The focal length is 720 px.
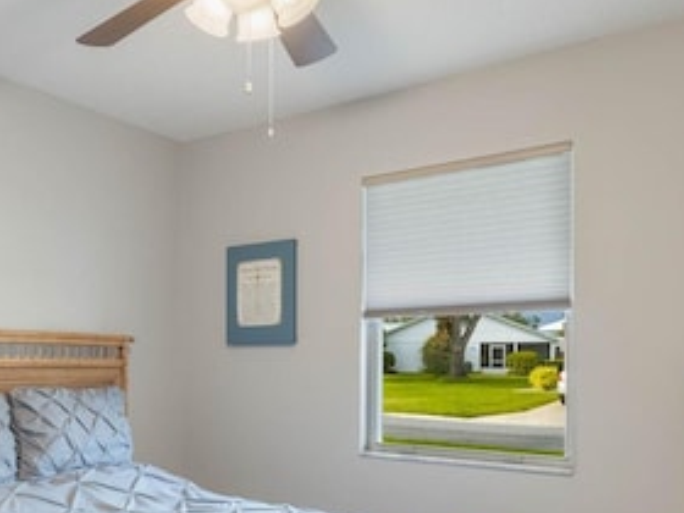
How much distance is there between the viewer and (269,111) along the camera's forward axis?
383cm

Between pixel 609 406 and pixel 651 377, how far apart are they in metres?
0.19

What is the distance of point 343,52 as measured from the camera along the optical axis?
10.5ft

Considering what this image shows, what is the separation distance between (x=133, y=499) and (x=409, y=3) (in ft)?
6.88

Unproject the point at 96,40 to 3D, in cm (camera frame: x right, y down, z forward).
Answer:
(-78, -68, 229)

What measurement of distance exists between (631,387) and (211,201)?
236 cm

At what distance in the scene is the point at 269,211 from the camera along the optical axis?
157 inches

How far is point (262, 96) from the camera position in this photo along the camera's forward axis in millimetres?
3670

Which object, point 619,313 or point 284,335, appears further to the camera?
point 284,335

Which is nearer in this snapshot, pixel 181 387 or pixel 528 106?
pixel 528 106

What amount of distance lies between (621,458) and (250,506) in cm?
149

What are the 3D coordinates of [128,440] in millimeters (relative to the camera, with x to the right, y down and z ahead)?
(-970, 833, 3088)

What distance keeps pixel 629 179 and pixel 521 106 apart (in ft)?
1.79

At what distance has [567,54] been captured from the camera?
10.9ft

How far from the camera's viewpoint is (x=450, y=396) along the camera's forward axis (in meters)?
3.56

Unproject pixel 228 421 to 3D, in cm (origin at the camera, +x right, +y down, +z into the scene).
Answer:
(-64, 93, 393)

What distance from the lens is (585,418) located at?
3.11 metres

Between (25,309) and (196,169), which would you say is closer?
(25,309)

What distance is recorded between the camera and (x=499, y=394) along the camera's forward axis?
3.46m

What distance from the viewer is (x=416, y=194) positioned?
363cm

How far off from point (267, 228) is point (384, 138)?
0.78 meters
